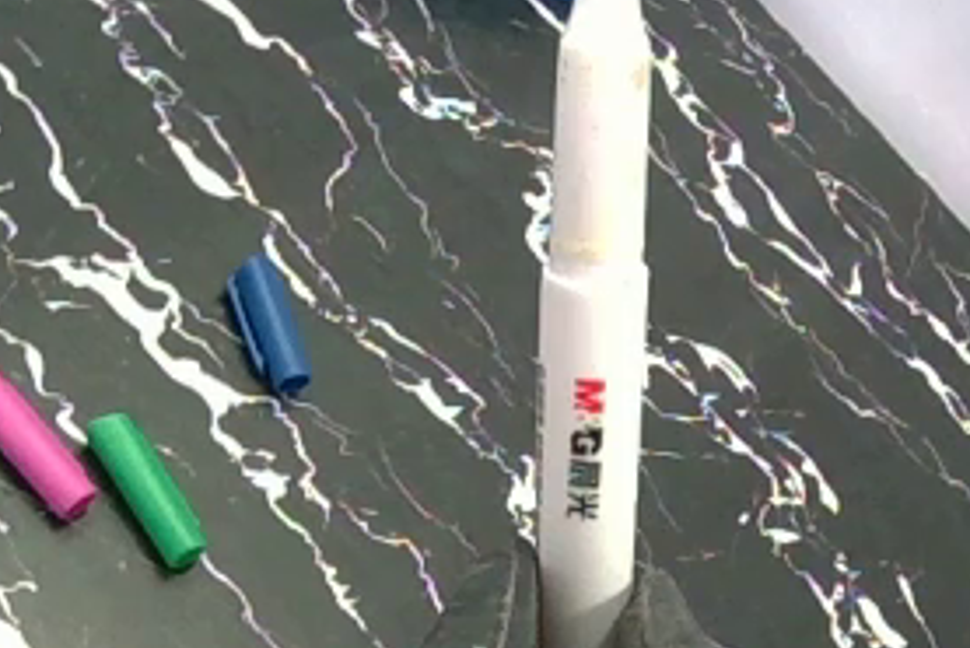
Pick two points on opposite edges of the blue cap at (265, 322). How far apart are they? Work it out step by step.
Physical size ≈ 4.2 cm
Edges: (248, 262), (288, 396)
Apparent size = √((288 - 248)² + (396 - 262)²) = 140 px
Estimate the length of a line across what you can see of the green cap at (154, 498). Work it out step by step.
Physical size ≈ 4.3 cm
Edges: (104, 419), (194, 561)
Apparent size = √((194 - 104)² + (561 - 419)²) = 168 px
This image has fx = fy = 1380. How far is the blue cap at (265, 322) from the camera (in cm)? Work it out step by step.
Distance = focal length × physical size / apparent size = 1380 × 4.2 / 140 = 41.4 cm
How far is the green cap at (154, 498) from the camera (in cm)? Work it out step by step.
Distance = focal length × physical size / apparent size = 1380 × 4.3 / 168 = 35.3 cm
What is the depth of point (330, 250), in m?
0.431
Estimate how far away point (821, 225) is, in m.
0.590
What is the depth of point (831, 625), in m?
0.460
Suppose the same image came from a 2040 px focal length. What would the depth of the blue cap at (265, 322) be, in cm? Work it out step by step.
Distance = focal length × physical size / apparent size = 2040 × 4.2 / 140 = 61.2 cm
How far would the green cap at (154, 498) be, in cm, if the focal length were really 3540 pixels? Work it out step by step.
Distance = focal length × physical size / apparent size = 3540 × 4.3 / 168 = 90.6 cm
